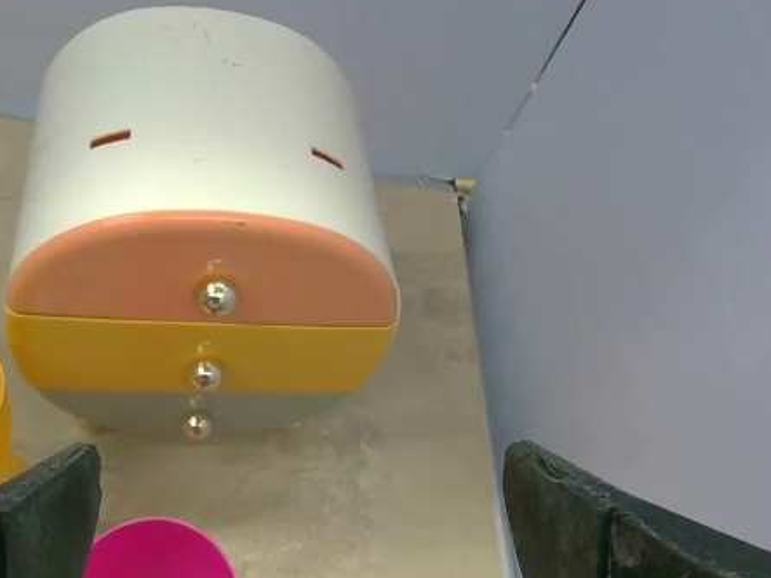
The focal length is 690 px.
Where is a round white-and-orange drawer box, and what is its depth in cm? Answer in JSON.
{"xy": [204, 286], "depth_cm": 35.7}
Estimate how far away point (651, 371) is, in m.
0.453
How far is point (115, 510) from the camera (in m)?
0.501
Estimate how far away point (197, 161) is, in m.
0.337
